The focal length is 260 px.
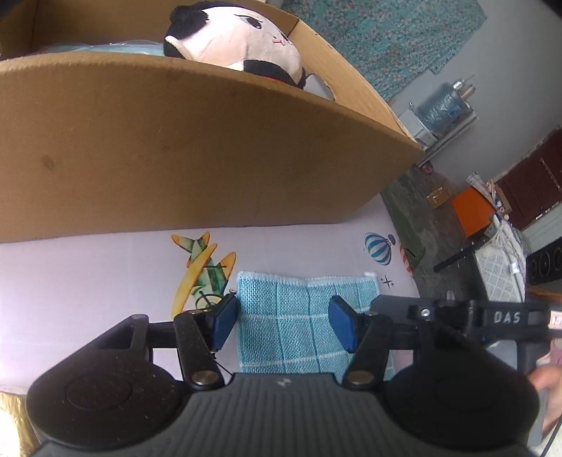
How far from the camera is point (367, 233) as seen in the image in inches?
11.55

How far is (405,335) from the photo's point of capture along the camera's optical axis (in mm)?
78

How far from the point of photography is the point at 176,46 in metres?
0.167

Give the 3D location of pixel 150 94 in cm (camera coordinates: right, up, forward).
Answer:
(-5.1, 5.6, 8.1)

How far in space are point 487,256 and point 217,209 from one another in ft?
4.769

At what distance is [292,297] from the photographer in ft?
0.589

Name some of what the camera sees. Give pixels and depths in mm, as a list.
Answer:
- pink desk (88,281): 131 mm
- plush doll (239,39): 171 mm
- blue cloth (302,316): 179 mm
- big cardboard box (176,148): 112 mm

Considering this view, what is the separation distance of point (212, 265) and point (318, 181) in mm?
96

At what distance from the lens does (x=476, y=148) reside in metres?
1.989

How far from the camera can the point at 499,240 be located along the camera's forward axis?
39.59 inches

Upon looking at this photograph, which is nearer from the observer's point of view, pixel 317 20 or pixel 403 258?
pixel 403 258

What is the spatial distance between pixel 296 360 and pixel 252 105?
0.522 ft

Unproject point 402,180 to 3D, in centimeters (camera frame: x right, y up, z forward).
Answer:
(86.8, 41.5, 171.8)

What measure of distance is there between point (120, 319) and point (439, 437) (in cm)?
16.4

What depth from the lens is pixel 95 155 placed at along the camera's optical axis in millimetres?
94

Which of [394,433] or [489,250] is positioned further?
[489,250]

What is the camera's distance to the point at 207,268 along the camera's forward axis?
0.180 m

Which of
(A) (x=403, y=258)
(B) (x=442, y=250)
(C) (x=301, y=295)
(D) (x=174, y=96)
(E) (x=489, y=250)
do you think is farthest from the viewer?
(B) (x=442, y=250)
